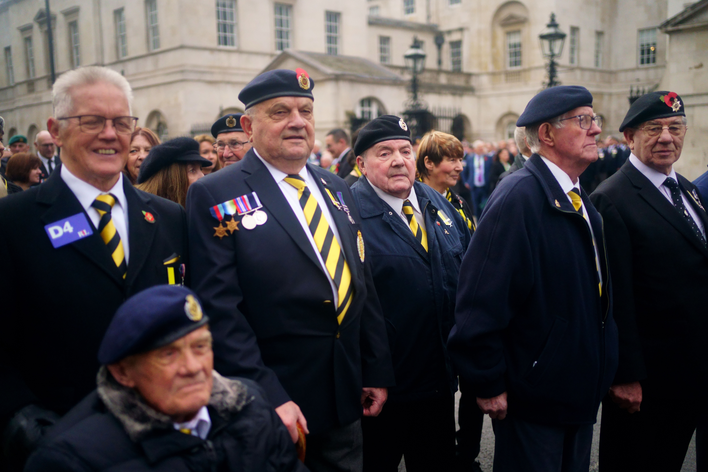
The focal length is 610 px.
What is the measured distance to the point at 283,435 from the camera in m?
2.26

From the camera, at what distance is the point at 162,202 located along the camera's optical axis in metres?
2.69

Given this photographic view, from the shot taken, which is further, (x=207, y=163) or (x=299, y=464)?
(x=207, y=163)

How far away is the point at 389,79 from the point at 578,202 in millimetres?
23139

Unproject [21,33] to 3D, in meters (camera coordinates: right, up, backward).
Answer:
(-14.37, 8.75, -26.19)

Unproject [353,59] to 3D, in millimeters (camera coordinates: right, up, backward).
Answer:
(-40, 7969, -27344)

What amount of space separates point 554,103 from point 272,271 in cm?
165

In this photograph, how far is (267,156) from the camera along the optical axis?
9.62 ft

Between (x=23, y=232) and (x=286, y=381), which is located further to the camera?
(x=286, y=381)

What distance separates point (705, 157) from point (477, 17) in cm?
2723

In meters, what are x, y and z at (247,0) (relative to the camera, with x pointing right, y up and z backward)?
(-4.76, 10.49, -26.95)

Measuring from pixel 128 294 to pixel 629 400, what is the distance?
8.72 feet

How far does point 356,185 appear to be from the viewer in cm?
392

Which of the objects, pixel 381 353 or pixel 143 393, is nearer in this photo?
pixel 143 393

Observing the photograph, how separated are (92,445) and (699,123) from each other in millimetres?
14745

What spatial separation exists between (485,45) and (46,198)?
38.4 m

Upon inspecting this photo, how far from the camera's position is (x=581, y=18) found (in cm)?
3634

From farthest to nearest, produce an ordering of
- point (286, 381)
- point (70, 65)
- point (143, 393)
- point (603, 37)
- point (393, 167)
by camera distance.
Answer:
point (603, 37)
point (70, 65)
point (393, 167)
point (286, 381)
point (143, 393)

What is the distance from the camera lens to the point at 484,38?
123 feet

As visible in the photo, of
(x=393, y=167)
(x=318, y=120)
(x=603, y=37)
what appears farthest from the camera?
(x=603, y=37)

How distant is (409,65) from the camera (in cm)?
2631

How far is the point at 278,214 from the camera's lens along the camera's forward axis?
2.77 m

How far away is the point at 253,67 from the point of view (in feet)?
89.8
